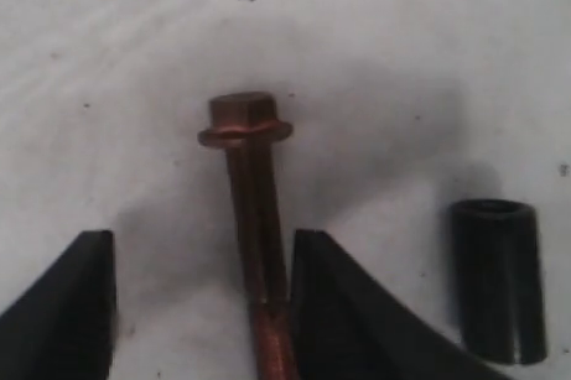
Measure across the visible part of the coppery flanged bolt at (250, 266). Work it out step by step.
Actual span ≈ 6.3 cm
Edges: (243, 93), (255, 367)
Span in the image = √((255 - 243)² + (367 - 93)²) = 274 px
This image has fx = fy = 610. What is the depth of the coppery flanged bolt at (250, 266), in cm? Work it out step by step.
Distance = focal length · actual span / span in the image = 610 · 6.3 / 274 = 14.0 cm
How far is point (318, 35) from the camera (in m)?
0.143
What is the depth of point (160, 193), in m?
0.139
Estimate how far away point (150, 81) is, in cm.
13.8
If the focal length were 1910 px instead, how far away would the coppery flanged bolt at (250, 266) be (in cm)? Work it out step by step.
Distance = focal length · actual span / span in the image = 1910 · 6.3 / 274 = 43.9 cm
